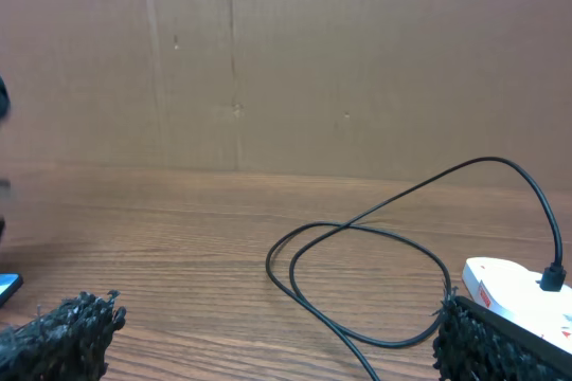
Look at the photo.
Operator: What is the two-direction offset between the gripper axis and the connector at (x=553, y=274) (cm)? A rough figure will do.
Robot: right: 23cm, down: 11cm
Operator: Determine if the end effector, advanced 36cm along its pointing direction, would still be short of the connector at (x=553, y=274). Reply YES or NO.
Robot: NO
